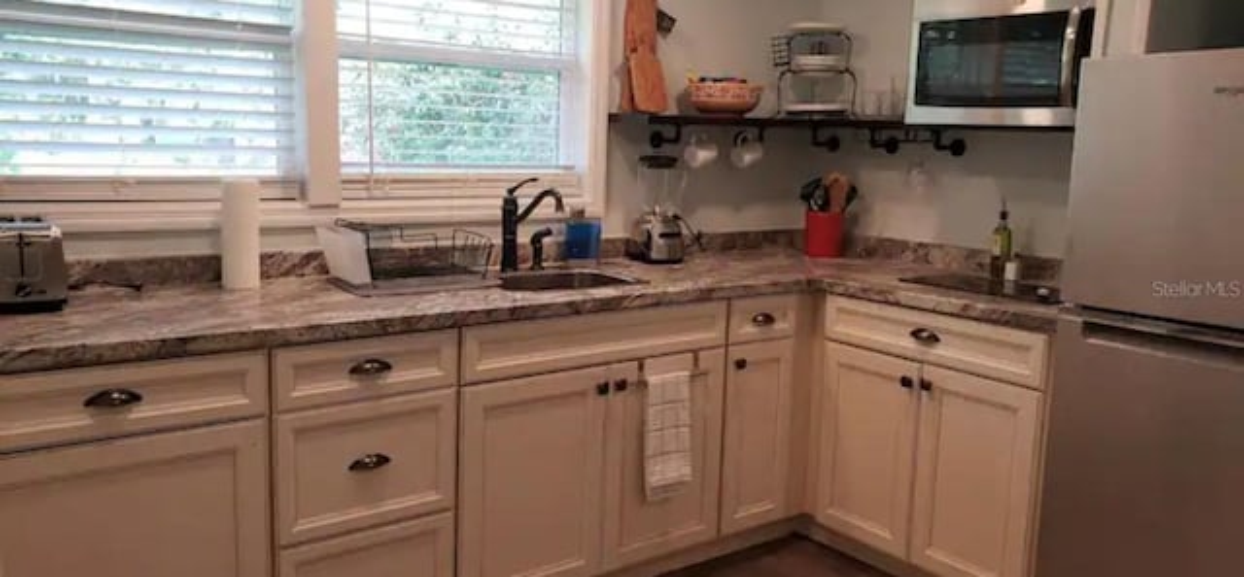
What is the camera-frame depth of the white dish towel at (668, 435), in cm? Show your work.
Opposite edges: (667, 372), (668, 496)
True size across the line of sight: about 35.2 cm
Apparent size = sqrt((668 - 667)^2 + (496 - 372)^2) = 124 px
Focal length: about 990 px
Depth = focal length * true size / apparent size = 990 * 35.2 / 124 = 281.0 cm
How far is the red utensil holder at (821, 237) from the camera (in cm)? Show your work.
Opposite edges: (823, 211), (823, 257)
True size across the line of sight: about 16.9 cm
Apparent size = 257 - 211 = 46 px
Depth = focal length * true size / apparent size = 990 * 16.9 / 46 = 363.7 cm
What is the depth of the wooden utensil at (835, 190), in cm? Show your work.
Opposite edges: (837, 172), (837, 212)
True size across the line of sight: about 14.9 cm
Apparent size = 212 - 172 = 40 px
Depth = focal length * true size / apparent size = 990 * 14.9 / 40 = 368.8 cm
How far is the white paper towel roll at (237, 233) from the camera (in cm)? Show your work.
Opposite edges: (239, 177), (240, 290)
True size across the line of sight: about 28.5 cm
Apparent size = sqrt((240 - 239)^2 + (290 - 177)^2) = 113 px
Depth = focal length * true size / apparent size = 990 * 28.5 / 113 = 249.7 cm
